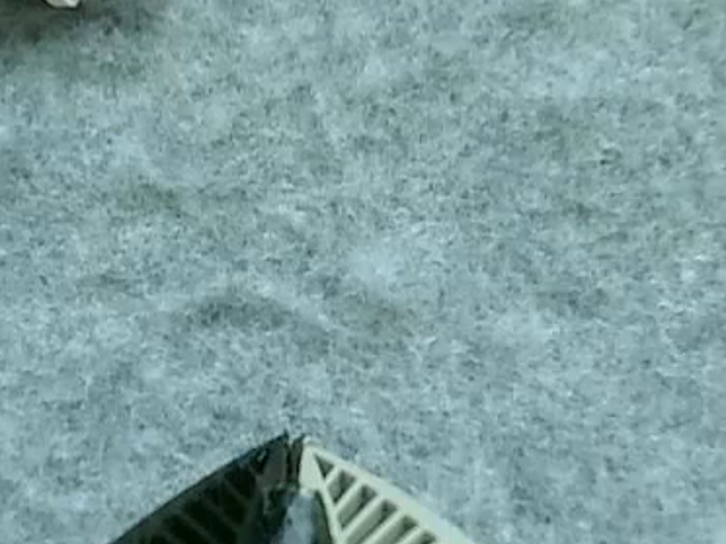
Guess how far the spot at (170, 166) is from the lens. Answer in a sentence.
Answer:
The depth of the spot at (170, 166) is 132 mm.
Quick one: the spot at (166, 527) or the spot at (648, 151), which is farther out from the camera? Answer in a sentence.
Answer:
Comparing the spot at (648, 151) with the spot at (166, 527), the object at greater depth is the spot at (648, 151).
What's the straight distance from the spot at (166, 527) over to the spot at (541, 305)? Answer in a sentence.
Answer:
The distance from the spot at (166, 527) to the spot at (541, 305) is 61 mm.
